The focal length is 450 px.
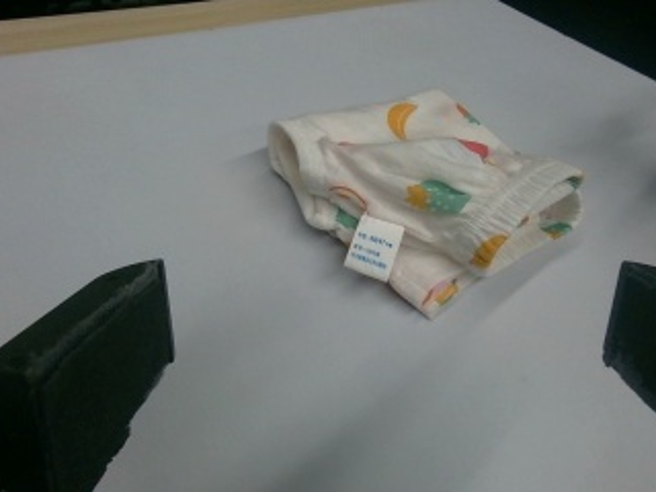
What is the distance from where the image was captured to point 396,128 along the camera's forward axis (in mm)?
280

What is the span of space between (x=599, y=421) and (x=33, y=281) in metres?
0.238

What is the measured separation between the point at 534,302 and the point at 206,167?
0.185 m

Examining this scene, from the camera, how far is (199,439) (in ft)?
0.501

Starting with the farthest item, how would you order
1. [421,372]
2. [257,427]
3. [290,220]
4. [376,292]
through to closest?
[290,220] → [376,292] → [421,372] → [257,427]

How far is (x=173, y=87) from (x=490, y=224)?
0.222 metres

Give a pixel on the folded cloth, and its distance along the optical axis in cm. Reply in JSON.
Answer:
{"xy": [427, 193], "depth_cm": 20.4}

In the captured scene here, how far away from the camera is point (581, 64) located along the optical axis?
17.87 inches

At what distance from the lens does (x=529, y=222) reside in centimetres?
24.6

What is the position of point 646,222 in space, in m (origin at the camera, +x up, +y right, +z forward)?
(0.016, 0.212, 0.284)

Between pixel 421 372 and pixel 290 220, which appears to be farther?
pixel 290 220

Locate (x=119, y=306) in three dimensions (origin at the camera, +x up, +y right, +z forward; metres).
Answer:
(-0.010, -0.033, 0.072)

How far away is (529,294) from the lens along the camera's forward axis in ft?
0.716

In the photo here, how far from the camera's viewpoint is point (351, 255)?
0.670 feet

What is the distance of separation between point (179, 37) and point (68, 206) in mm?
190

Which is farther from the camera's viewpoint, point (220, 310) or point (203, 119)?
point (203, 119)

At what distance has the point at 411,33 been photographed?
428 mm

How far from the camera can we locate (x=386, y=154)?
0.700ft
